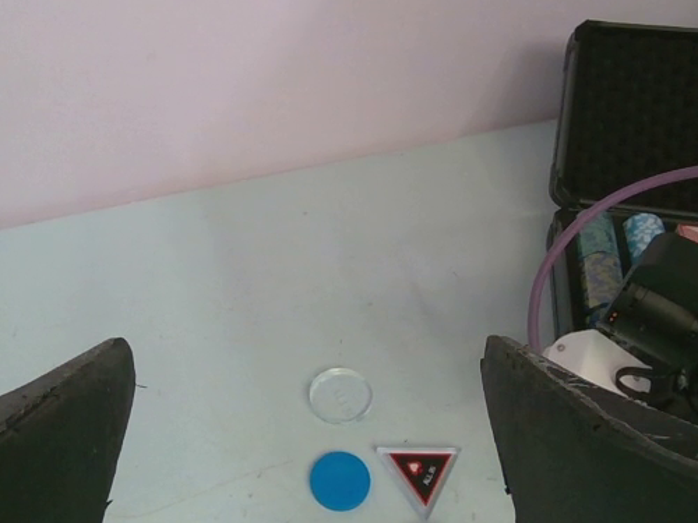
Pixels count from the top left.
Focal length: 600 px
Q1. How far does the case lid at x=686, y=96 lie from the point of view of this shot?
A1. 64.0 centimetres

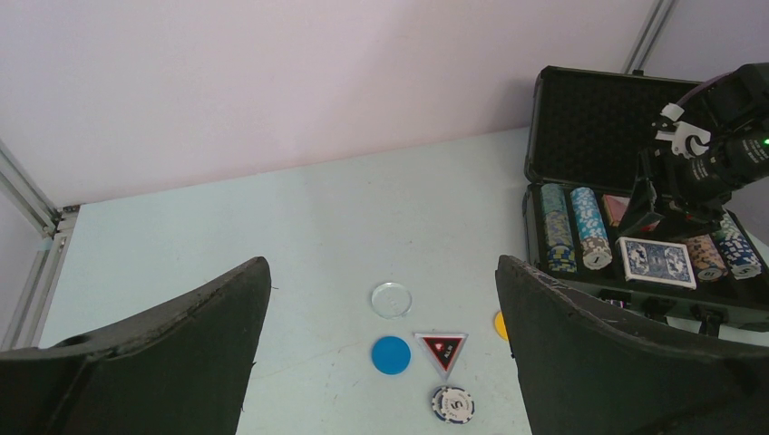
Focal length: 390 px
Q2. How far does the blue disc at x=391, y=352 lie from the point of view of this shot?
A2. 50.1 centimetres

